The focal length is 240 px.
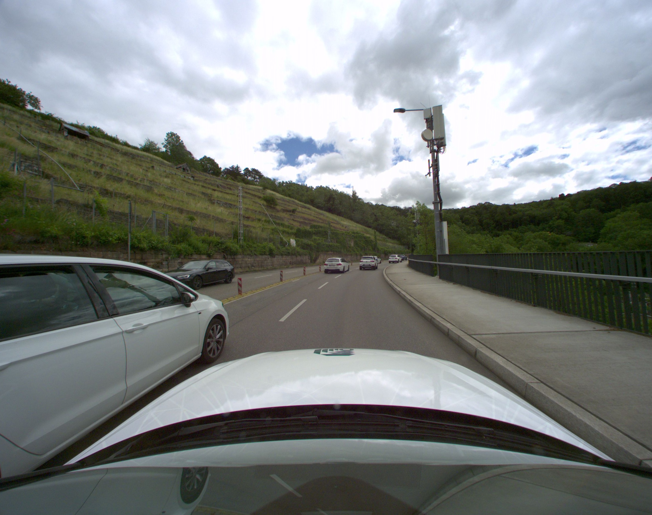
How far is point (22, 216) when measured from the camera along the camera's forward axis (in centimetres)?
923

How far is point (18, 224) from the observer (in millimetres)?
8750

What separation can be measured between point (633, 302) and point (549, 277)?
1.62 m

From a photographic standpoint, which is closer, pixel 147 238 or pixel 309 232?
pixel 147 238

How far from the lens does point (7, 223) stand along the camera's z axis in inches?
344

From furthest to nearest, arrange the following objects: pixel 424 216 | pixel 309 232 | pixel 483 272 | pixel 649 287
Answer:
pixel 309 232 > pixel 424 216 > pixel 483 272 > pixel 649 287

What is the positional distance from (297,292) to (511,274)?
7.68 meters

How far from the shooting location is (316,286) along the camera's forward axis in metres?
12.7

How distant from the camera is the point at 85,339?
5.92 feet

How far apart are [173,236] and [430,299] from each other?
17396mm

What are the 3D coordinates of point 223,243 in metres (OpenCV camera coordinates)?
(-9.44, -1.14, 21.61)

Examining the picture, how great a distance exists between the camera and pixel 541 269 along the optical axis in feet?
19.0

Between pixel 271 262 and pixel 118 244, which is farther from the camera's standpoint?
pixel 271 262

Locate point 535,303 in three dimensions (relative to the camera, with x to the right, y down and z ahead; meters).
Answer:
(5.05, 1.15, 6.01)

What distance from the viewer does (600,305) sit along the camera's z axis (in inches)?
175

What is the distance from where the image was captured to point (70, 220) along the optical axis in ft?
35.8

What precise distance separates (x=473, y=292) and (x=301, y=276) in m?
12.5

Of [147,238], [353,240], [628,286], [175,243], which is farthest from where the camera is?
[353,240]

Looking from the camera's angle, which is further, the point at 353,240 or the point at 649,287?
the point at 353,240

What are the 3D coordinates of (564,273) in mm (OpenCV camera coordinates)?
(4788, 349, 4999)

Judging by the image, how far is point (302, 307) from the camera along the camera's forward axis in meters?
7.48

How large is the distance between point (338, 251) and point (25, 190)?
150 ft

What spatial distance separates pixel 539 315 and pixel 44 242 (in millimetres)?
16146
